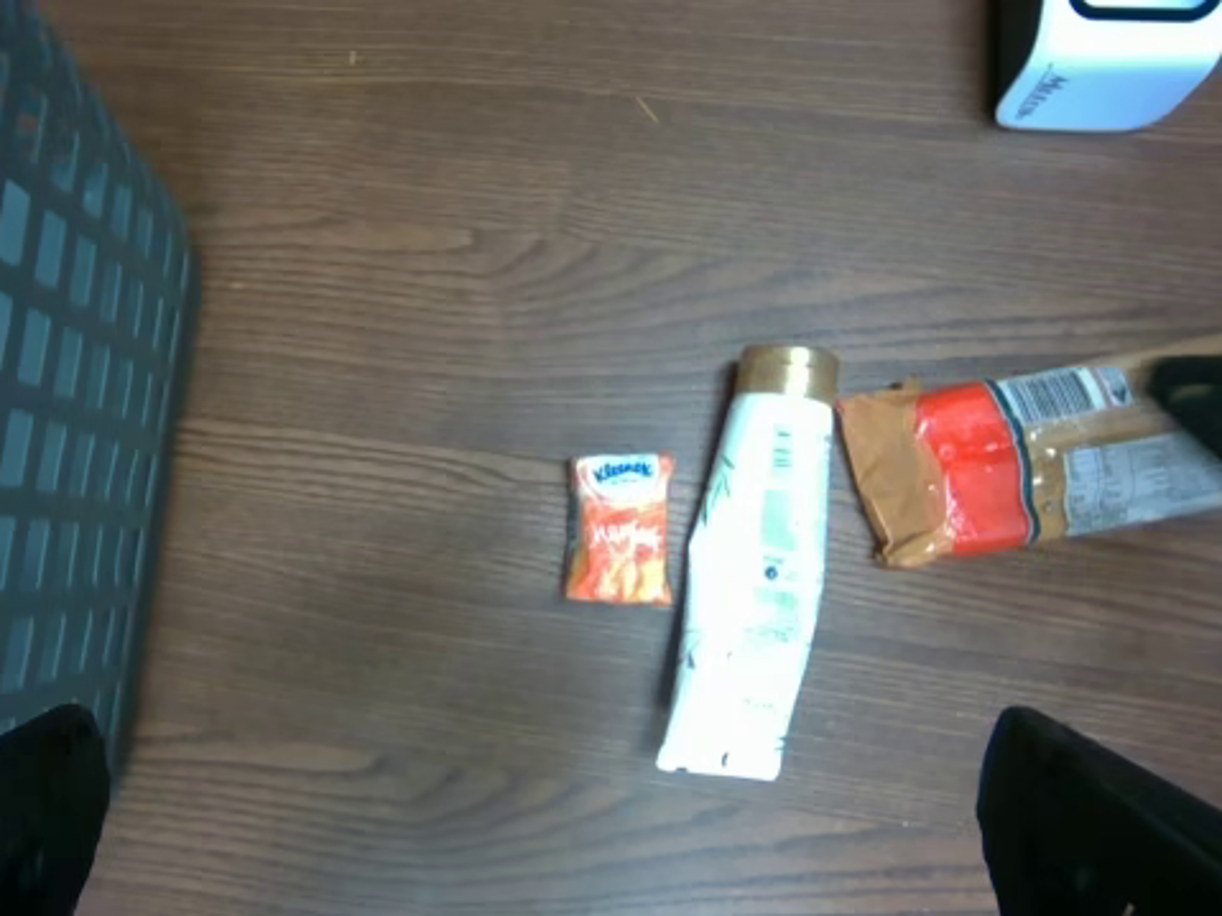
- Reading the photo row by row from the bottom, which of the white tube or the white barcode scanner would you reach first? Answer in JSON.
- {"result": "the white tube"}
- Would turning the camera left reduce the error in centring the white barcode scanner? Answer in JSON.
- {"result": "no"}
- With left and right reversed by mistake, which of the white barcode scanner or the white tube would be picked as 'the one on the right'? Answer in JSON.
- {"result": "the white tube"}
